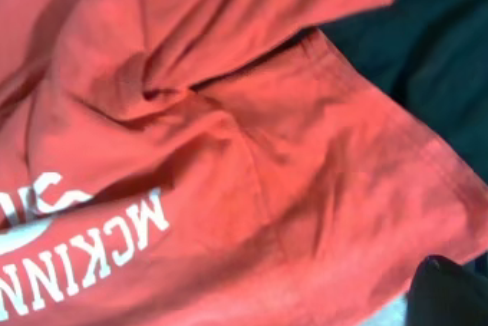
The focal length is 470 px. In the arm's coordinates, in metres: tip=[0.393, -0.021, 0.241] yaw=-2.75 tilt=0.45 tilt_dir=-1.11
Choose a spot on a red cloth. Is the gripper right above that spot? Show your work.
Red cloth: pixel (195, 197)
Where the gripper would land: (205, 166)
Gap right in the picture: about -0.007 m
Gap up in the picture: about -0.023 m
Picture right, in the arm's axes = (cos(yaw), sin(yaw)) = (cos(-2.75), sin(-2.75)) = (-0.924, -0.382)
Picture up, in the arm's axes = (-sin(yaw), cos(yaw)) = (0.382, -0.924)
Move = gap right * picture right + gap up * picture up = -0.007 * (-0.924, -0.382) + (-0.023) * (0.382, -0.924) = (-0.002, 0.024) m
New position = tip + move = (0.393, -0.021) + (-0.002, 0.024) = (0.391, 0.003) m
Distance to move = sqrt((-0.002)^2 + 0.024^2) = 0.024 m
Lined up (within 0.02 m)? 0.024 >= 0.02, so no
